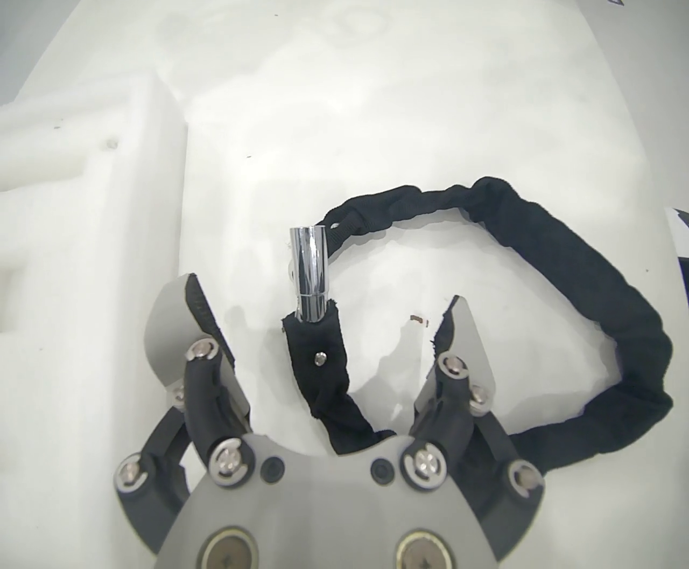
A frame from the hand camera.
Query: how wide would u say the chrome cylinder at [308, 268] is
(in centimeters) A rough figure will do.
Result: 2 cm
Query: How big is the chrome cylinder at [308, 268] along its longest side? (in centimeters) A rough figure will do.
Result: 5 cm
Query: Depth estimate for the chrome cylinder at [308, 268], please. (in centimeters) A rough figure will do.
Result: 13 cm
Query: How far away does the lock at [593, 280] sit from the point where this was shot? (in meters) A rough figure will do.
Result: 0.14 m
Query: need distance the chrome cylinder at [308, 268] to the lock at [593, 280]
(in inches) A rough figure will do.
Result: 6 in
